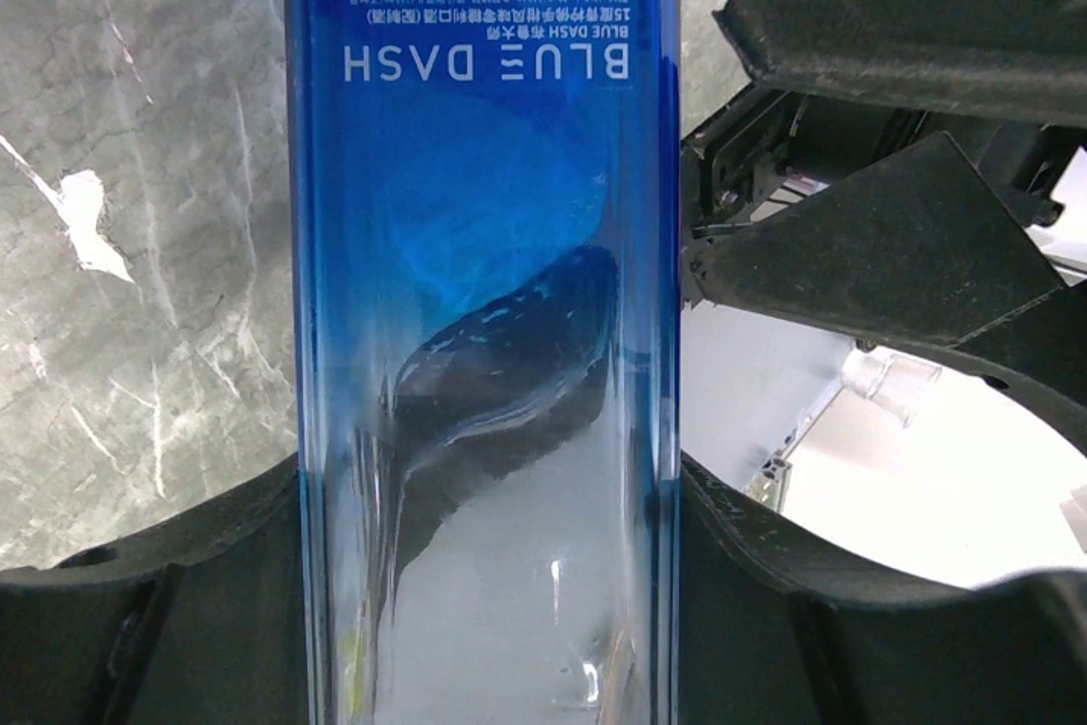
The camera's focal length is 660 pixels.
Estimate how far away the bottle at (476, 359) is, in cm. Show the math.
Actual size: about 5.6 cm
Edge pixels: (299, 361), (675, 357)
Size in the image = sqrt((675 - 299)^2 + (361 - 357)^2) = 376 px
Depth = focal length * actual size / size in the image = 660 * 5.6 / 376 = 9.8 cm
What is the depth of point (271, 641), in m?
0.09
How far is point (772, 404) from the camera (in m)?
0.69
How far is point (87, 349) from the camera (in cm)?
19.0
